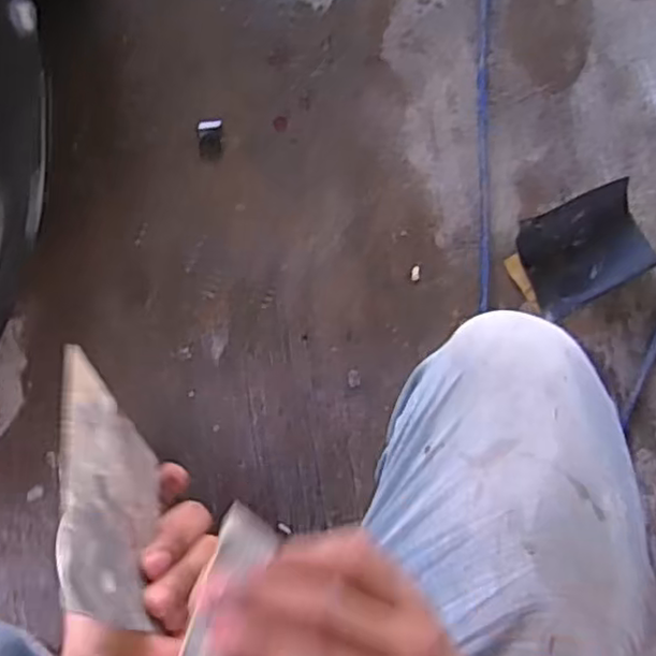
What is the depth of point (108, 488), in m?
0.37
